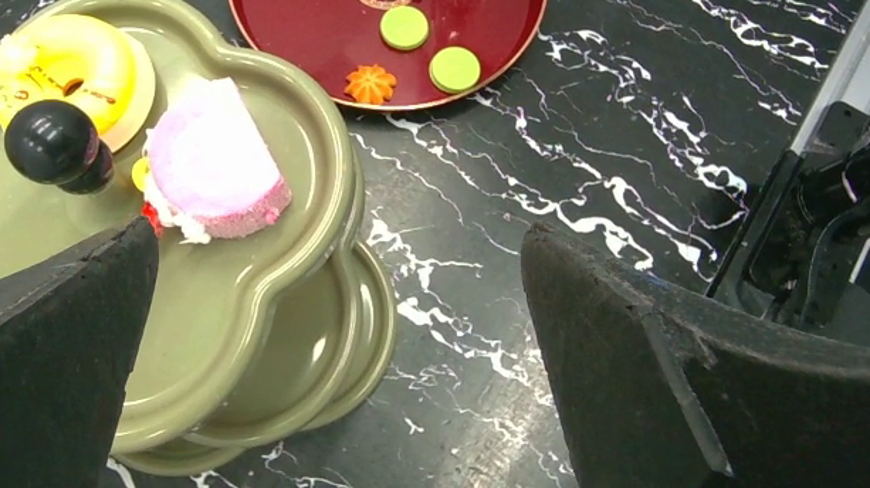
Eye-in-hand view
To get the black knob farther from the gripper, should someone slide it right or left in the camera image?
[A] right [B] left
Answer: B
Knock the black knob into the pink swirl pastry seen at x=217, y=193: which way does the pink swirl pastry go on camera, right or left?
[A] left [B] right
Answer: B
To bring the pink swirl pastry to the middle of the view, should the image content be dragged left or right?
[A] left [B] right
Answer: B
